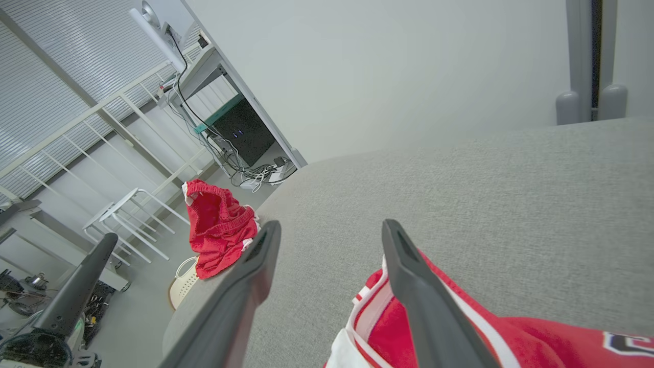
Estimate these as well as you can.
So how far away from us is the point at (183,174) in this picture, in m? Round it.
2.66 meters from the camera.
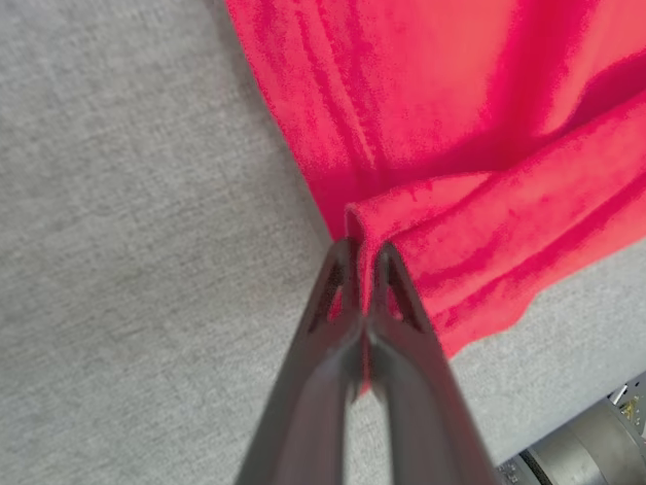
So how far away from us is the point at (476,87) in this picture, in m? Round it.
0.12 meters from the camera.
